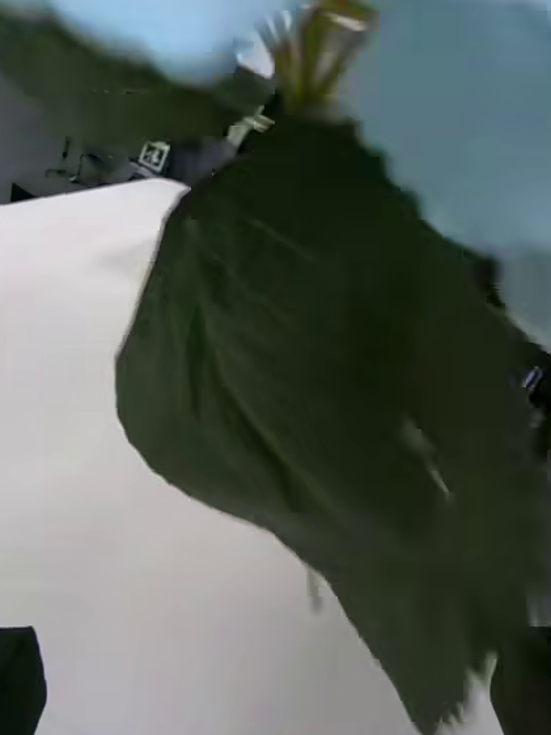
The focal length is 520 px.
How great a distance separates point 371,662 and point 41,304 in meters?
0.435

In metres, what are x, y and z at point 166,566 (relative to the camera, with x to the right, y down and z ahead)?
(-0.072, 0.132, 0.333)

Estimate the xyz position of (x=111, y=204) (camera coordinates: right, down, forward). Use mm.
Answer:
(-252, -251, 796)

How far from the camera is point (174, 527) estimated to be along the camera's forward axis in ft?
1.186

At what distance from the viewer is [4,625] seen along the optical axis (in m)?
0.264

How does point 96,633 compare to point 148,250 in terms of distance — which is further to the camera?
point 148,250

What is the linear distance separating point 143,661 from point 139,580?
0.165ft

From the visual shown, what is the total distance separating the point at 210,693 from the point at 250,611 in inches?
2.40

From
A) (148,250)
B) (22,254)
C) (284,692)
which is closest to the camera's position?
(284,692)

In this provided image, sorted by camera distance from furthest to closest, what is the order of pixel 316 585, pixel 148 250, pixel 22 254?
pixel 148 250 → pixel 22 254 → pixel 316 585

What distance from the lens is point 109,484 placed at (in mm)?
368

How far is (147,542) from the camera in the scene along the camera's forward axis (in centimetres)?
34.2

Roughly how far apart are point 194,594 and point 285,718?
9.0 centimetres

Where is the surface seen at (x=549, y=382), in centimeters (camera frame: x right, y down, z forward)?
(57.8, 3.2, 108.3)

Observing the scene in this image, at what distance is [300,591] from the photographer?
1.184 feet

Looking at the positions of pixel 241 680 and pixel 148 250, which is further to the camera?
pixel 148 250

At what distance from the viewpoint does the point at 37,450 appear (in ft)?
1.199

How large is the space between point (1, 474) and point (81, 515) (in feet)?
0.199

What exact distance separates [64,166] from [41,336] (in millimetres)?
2950

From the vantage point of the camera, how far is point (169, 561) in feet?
1.106

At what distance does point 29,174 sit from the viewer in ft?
9.073

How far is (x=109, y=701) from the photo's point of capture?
0.255 m
